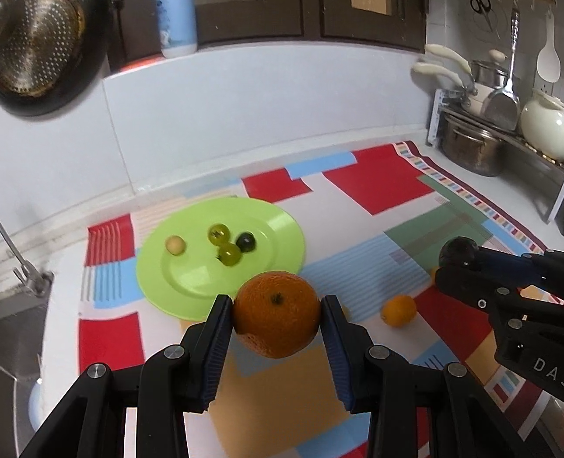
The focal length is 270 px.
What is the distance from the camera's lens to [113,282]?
1.005ft

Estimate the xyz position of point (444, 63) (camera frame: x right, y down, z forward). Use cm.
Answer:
(43.0, -43.7, 51.2)

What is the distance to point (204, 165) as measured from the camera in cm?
44.0

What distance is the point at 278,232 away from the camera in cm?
35.7

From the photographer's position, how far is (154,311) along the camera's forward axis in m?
0.276

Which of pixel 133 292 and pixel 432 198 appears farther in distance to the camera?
pixel 432 198

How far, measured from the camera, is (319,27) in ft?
1.410

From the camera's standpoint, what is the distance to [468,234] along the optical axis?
0.357 metres

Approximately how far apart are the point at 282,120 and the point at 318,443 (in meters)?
0.471

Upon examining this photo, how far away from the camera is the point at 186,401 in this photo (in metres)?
0.060

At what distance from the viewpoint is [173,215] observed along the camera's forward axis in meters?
0.382

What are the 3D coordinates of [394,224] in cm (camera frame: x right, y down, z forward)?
(16.9, -0.7, 38.1)

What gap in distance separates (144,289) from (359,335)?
0.268 meters

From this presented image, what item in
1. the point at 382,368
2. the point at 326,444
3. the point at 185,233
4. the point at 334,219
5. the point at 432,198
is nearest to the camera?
the point at 382,368

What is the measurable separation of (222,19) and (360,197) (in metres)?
0.398

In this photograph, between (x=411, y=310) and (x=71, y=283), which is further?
(x=71, y=283)

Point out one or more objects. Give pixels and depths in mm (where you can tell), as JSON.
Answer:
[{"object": "hanging strainer pan", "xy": [39, 46]}, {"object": "green plate", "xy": [279, 223], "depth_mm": 366}, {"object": "soap bottle", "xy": [175, 9]}]

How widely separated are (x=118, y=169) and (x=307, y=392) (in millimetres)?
411
